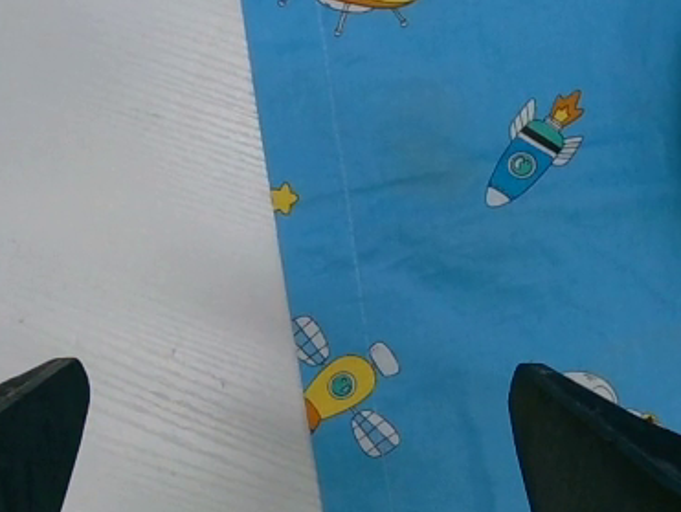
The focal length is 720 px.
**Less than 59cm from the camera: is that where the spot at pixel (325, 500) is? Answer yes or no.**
Yes

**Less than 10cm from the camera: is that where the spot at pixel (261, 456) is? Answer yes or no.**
No

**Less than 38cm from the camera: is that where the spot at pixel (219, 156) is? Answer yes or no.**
Yes

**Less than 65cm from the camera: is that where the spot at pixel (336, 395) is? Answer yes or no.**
Yes

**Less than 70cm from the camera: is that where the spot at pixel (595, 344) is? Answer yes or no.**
Yes

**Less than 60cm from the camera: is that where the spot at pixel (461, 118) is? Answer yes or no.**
Yes

